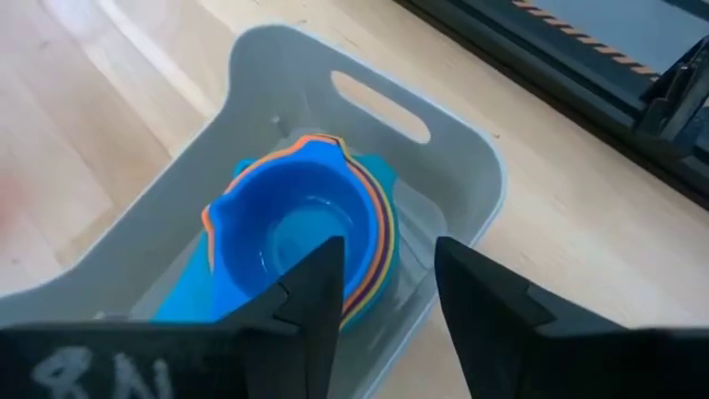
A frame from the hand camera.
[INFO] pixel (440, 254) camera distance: 97 millimeters
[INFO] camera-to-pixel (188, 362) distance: 34 millimeters
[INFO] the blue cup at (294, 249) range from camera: 161 millimeters
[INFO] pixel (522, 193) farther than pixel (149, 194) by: 36 millimeters
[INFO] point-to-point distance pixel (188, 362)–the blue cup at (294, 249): 128 millimeters
